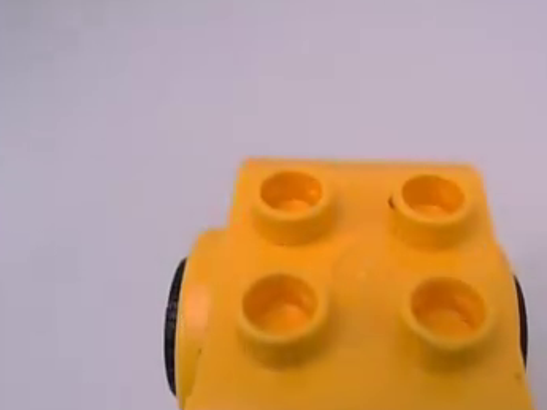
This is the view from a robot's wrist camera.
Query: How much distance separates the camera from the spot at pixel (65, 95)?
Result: approx. 24.1 centimeters
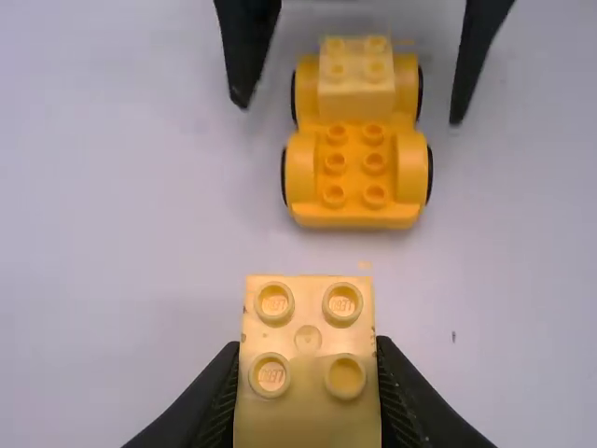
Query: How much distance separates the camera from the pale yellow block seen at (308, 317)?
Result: approx. 9.0 centimeters
